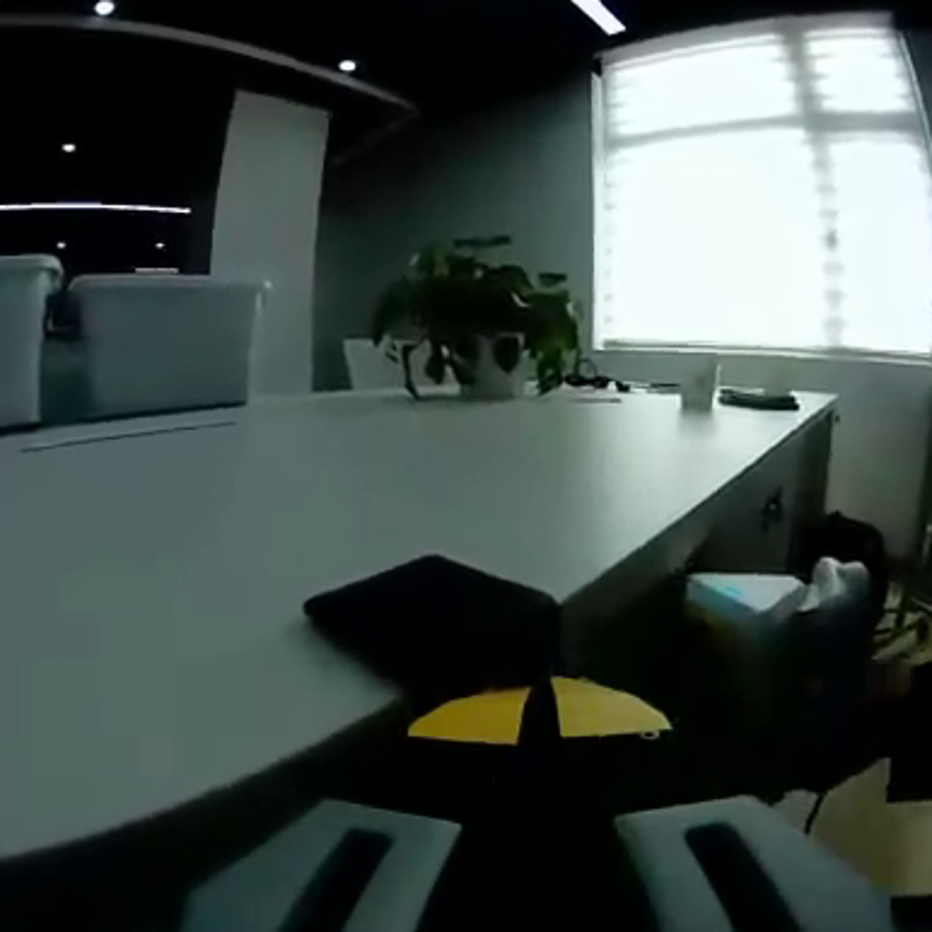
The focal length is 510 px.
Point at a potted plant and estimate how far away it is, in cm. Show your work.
Position in the image: (484, 317)
Edge pixels: (375, 317), (575, 317)
Apparent size = 575 - 375 = 200 px
Actual size ≈ 40.1 cm
Depth = focal length · actual size / apparent size = 510 · 40.1 / 200 = 102.3 cm
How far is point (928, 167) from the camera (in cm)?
156.7
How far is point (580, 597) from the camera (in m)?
0.154
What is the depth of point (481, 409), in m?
0.750
